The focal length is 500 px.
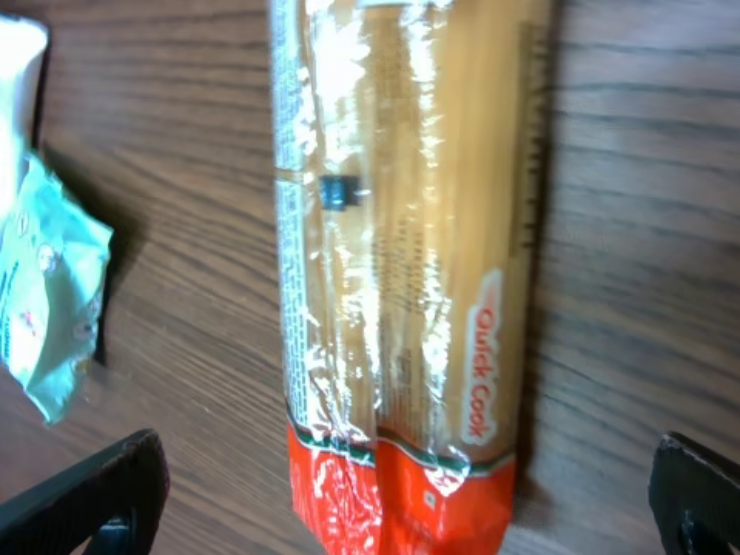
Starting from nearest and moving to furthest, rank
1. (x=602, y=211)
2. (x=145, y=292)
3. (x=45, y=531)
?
1. (x=45, y=531)
2. (x=602, y=211)
3. (x=145, y=292)

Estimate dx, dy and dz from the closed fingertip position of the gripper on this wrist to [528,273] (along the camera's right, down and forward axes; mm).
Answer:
(41, -36, 54)

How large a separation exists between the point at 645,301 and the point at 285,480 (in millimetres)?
177

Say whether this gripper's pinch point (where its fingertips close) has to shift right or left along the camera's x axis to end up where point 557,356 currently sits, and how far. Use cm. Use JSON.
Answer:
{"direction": "right", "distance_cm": 5.1}

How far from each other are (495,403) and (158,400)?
205 mm

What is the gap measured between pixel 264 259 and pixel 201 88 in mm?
71

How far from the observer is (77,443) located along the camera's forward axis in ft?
1.109

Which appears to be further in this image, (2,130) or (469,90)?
(2,130)

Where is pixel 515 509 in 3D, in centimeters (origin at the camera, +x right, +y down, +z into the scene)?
(5.1, 8.2, 17.2)

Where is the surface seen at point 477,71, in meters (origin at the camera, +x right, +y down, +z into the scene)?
(0.025, -0.047, 0.113)

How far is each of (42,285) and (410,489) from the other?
19.4 centimetres

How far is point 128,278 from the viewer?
25.8cm

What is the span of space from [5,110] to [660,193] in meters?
0.285

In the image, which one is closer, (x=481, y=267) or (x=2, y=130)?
(x=481, y=267)

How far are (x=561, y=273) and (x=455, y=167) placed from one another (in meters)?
0.051

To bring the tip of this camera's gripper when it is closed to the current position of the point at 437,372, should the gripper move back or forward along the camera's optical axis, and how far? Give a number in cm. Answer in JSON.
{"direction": "forward", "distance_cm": 3.6}

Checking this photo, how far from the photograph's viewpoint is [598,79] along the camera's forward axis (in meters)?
0.125

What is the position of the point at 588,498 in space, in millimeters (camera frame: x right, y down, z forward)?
(71, 72, 156)

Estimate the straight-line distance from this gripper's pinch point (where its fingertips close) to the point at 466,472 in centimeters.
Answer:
5.0

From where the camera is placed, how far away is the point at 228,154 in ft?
0.659

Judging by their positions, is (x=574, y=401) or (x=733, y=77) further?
(x=574, y=401)

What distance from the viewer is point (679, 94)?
0.382ft

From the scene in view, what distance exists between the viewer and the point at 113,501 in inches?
3.21

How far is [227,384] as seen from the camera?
0.784ft

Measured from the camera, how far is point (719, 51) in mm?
110

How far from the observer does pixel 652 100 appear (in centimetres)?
12.0

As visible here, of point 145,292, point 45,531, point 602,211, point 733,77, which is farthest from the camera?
point 145,292
